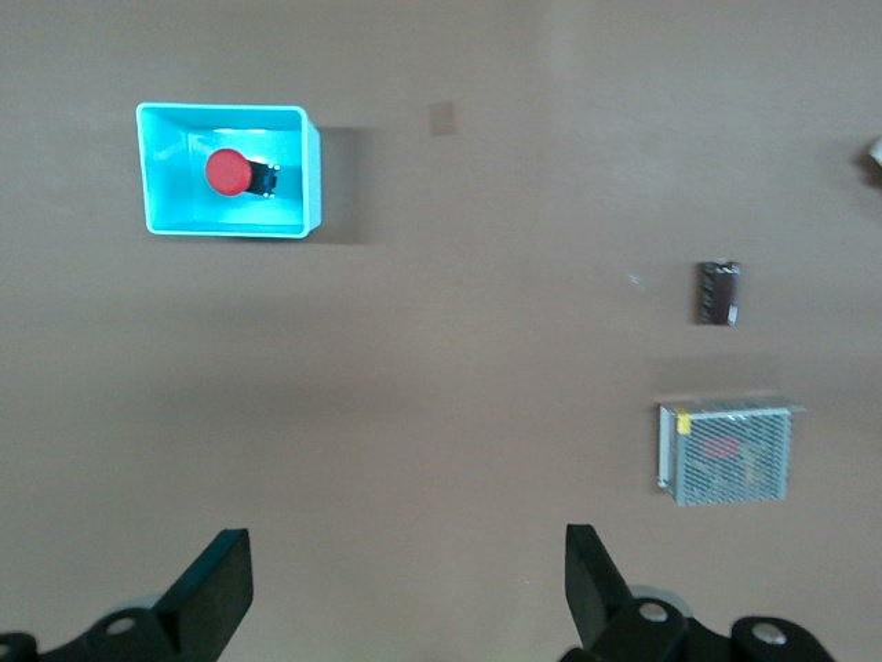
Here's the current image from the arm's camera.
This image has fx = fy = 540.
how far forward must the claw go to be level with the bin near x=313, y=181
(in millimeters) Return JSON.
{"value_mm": 336}
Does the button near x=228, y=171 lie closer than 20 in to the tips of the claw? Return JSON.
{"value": true}
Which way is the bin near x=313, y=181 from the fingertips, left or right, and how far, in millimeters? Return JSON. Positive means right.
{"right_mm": -110}
